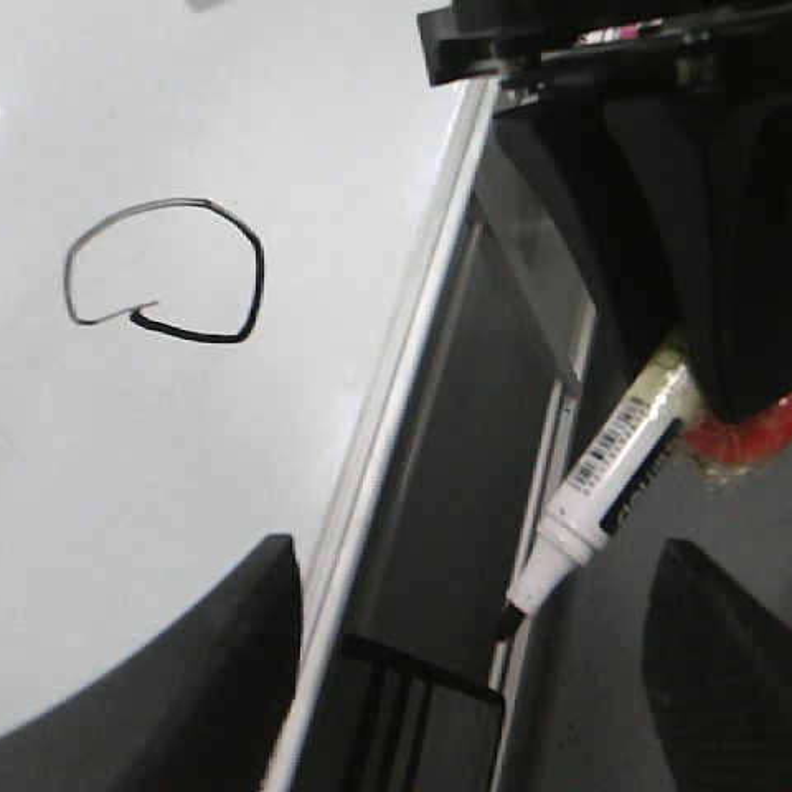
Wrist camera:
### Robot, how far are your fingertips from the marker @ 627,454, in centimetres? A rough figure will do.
roughly 6 centimetres

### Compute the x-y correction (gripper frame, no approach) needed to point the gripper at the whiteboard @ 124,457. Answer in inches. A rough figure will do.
The gripper should go 5 inches left and 3 inches down.

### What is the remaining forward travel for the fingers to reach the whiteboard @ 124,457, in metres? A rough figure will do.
0.20 metres forward.

